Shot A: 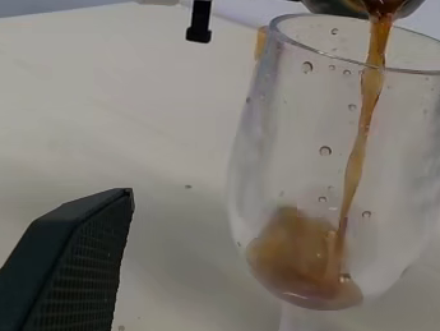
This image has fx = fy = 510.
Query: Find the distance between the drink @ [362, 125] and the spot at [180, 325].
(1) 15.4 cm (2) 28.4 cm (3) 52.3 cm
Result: 1
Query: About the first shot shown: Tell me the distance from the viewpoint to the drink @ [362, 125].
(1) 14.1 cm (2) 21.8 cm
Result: 1
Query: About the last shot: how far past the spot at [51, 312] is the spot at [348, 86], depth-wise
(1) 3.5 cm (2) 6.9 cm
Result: 2
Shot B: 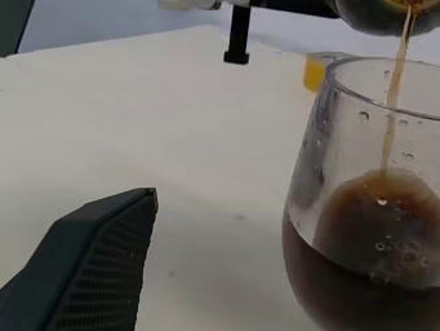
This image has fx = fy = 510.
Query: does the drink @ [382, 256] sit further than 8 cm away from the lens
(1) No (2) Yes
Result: 2
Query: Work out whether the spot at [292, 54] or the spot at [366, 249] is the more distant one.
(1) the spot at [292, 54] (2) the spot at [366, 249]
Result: 1
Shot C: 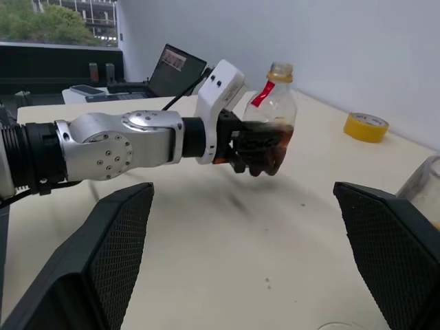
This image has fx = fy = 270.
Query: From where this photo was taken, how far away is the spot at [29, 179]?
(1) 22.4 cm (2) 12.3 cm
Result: 1
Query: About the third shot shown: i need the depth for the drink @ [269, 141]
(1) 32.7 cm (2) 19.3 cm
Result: 1
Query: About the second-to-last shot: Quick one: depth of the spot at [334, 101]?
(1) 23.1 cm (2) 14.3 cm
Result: 2
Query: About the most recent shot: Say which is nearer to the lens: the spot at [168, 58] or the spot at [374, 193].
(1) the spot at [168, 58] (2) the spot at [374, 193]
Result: 2
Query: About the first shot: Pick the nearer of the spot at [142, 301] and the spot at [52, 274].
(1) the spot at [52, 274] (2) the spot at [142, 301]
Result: 1
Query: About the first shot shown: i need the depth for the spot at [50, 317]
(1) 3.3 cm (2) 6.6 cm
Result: 2
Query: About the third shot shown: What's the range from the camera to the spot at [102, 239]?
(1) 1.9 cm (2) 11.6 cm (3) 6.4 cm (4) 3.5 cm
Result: 3
